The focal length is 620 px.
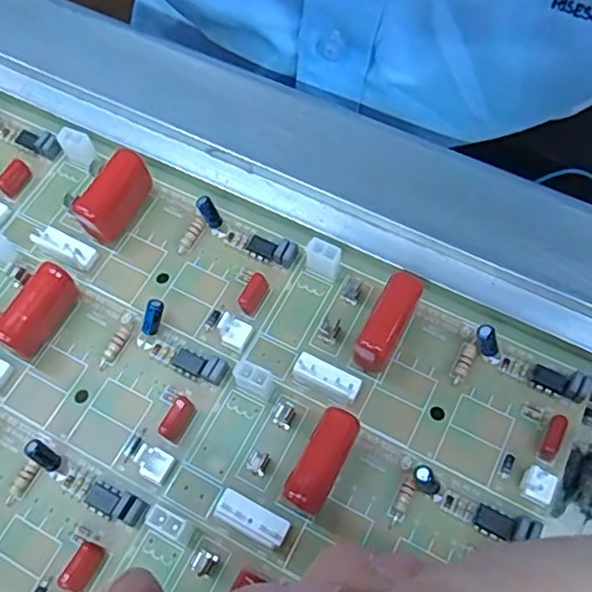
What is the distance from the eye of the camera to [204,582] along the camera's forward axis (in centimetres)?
16.1

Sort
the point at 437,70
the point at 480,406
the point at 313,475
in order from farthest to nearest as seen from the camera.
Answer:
the point at 437,70 > the point at 480,406 > the point at 313,475

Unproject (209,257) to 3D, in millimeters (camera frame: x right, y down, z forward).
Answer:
(-28, -13, 202)

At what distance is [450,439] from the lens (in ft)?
0.574

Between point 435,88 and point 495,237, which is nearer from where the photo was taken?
point 495,237

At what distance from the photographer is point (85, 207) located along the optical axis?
0.621 feet

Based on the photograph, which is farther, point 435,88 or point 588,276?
point 435,88

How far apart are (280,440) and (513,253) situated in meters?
0.089

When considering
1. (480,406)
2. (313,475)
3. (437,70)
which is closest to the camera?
(313,475)

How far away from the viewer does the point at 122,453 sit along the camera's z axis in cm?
17.6

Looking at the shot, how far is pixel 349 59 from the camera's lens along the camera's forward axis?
0.781 ft

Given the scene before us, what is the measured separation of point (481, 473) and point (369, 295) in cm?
6.1

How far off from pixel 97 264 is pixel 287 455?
0.088 metres

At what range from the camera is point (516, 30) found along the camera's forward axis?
0.205 meters

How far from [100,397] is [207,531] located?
0.166 feet

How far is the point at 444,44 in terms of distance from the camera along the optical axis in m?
0.219

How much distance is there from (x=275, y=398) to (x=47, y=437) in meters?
0.067

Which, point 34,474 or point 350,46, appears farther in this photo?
point 350,46

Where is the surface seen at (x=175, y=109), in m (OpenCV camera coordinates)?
(-0.042, -0.065, 0.215)

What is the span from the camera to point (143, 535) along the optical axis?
167mm

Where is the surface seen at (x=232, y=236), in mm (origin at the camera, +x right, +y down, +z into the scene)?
(-21, -20, 205)

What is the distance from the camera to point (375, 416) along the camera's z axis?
179 millimetres
